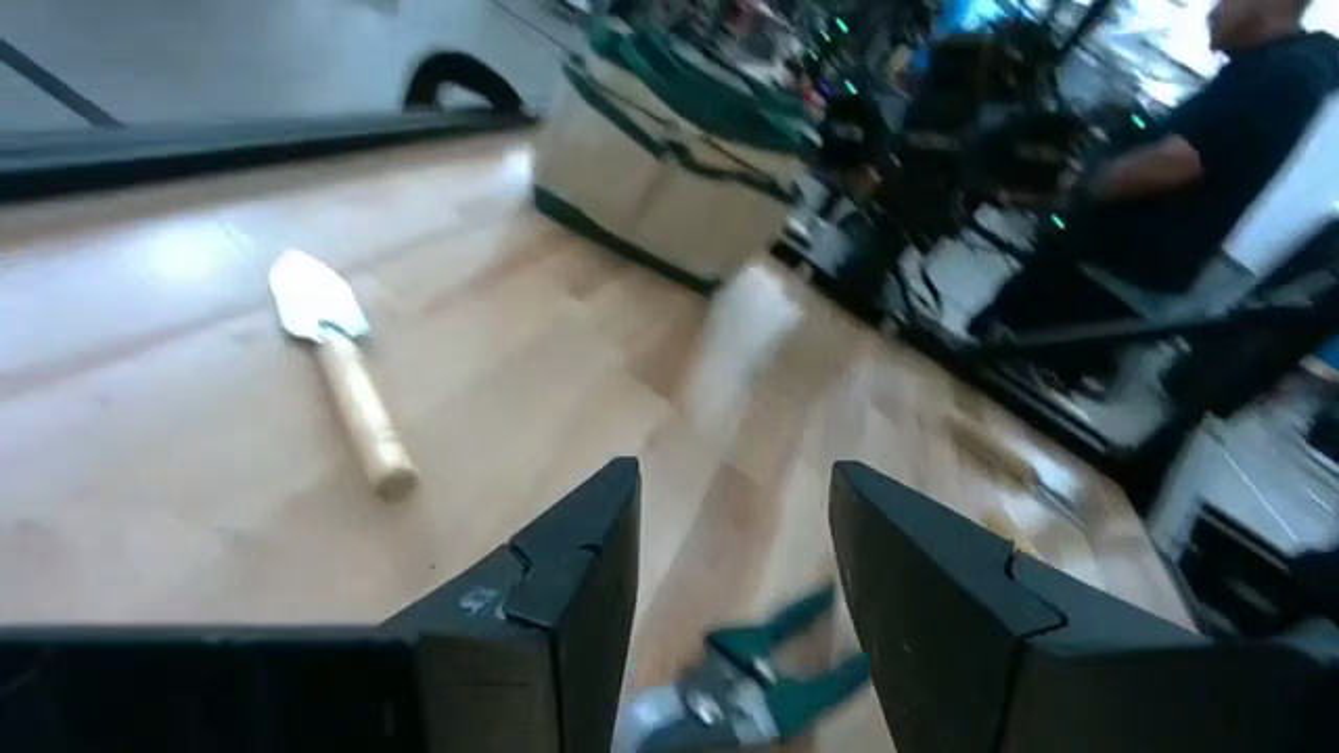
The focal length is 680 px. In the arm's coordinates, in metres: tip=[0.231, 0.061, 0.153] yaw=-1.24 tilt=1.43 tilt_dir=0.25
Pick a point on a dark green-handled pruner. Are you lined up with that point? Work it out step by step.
Dark green-handled pruner: at (737, 708)
Where the gripper would land if it went straight down: below the image
Error right in the image ≈ 0.088 m
Error up in the image ≈ 0.078 m
Image right, in the arm's axes = (cos(yaw), sin(yaw)) = (cos(-1.24), sin(-1.24)) = (0.325, -0.946)
Image up, in the arm's axes = (-sin(yaw), cos(yaw)) = (0.946, 0.325)
Move = error right * image right + error up * image up = 0.088 * (0.325, -0.946) + 0.078 * (0.946, 0.325) = (0.102, -0.058) m
Target = tip + move = (0.231, 0.061) + (0.102, -0.058) = (0.333, 0.003) m
Distance to move = sqrt(0.102^2 + (-0.058)^2) = 0.117 m
Lined up (within 0.02 m)? 0.117 >= 0.02, so no
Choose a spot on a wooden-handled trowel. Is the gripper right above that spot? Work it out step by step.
Wooden-handled trowel: at (323, 316)
Where the gripper would land if it went straight down: below the image
Error right in the image ≈ -0.130 m
Error up in the image ≈ 0.212 m
Image right, in the arm's axes = (cos(yaw), sin(yaw)) = (cos(-1.24), sin(-1.24)) = (0.325, -0.946)
Image up, in the arm's axes = (-sin(yaw), cos(yaw)) = (0.946, 0.325)
Move = error right * image right + error up * image up = -0.130 * (0.325, -0.946) + 0.212 * (0.946, 0.325) = (0.158, 0.192) m
Target = tip + move = (0.231, 0.061) + (0.158, 0.192) = (0.389, 0.253) m
Distance to move = sqrt(0.158^2 + 0.192^2) = 0.249 m
Lined up (within 0.02 m)? 0.249 >= 0.02, so no
